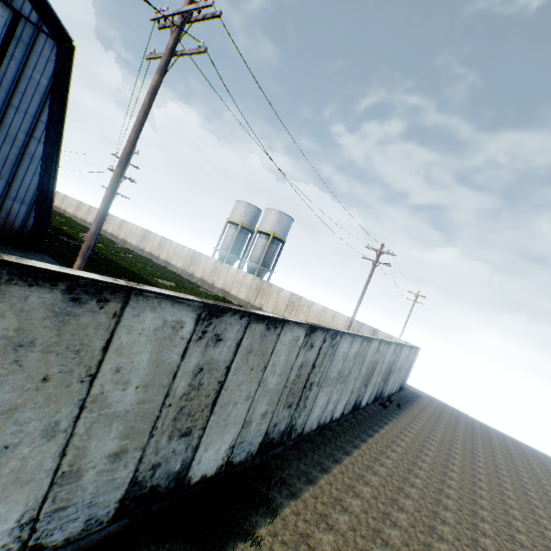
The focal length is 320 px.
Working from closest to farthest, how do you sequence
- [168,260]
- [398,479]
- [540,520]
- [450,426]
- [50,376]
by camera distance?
1. [50,376]
2. [398,479]
3. [540,520]
4. [450,426]
5. [168,260]

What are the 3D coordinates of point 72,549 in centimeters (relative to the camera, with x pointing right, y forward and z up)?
(-263, 410, -355)

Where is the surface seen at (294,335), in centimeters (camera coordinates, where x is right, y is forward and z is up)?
(40, 721, -134)

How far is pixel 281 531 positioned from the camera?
6344 millimetres

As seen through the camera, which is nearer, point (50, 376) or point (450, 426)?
point (50, 376)

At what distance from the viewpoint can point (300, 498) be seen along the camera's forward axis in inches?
299

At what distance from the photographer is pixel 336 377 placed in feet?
35.1

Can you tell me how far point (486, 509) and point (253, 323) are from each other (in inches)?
462

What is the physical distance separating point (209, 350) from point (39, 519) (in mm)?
2687

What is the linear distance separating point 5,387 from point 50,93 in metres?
19.2

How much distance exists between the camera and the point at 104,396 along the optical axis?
12.2 ft

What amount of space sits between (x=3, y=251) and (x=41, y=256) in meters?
2.20

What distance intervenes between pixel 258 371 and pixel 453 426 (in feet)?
68.5

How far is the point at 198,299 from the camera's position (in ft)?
14.8

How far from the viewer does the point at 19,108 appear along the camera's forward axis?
15.3 m

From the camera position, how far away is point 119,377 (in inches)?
150

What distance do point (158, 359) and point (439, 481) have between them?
40.8 ft

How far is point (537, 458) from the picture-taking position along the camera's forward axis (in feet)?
75.0

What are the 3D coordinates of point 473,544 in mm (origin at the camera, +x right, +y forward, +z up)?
(5197, 8858, -7109)

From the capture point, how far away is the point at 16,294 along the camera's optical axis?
2.67 m

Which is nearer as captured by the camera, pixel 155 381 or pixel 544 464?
pixel 155 381

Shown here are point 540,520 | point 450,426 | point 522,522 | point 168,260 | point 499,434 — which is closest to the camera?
point 522,522

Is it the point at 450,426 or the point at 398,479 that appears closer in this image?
the point at 398,479
